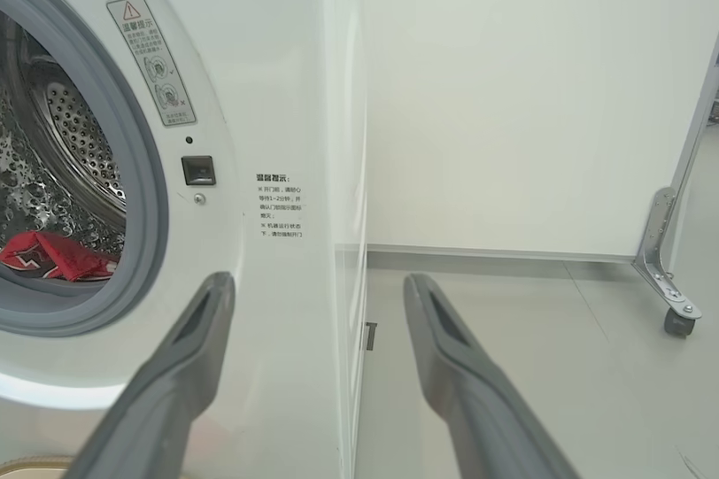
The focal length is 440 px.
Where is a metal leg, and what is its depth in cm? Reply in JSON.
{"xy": [682, 315], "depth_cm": 72.4}
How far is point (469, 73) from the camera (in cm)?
73.9
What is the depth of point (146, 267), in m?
0.331
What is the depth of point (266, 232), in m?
0.280
